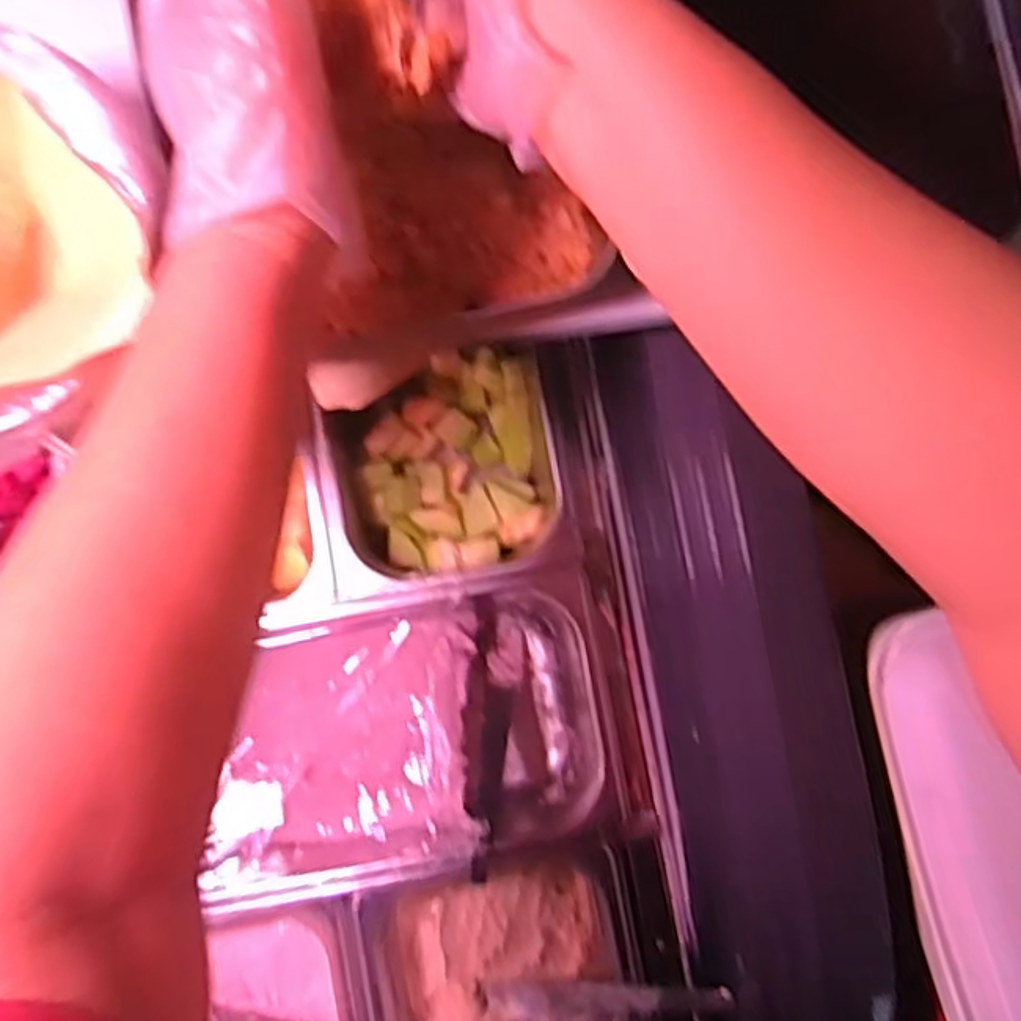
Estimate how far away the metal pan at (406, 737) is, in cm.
65.0
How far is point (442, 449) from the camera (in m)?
0.643
